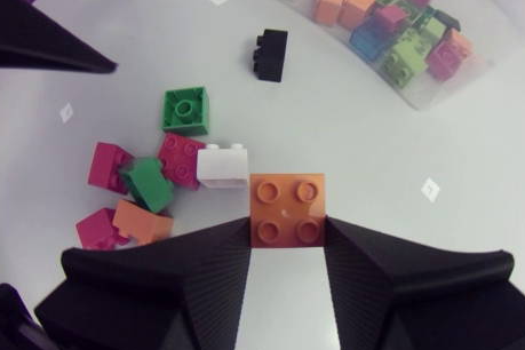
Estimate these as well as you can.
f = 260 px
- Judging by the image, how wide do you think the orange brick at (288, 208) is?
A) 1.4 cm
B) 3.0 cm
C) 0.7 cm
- B
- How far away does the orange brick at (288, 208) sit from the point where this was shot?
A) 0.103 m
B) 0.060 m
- A
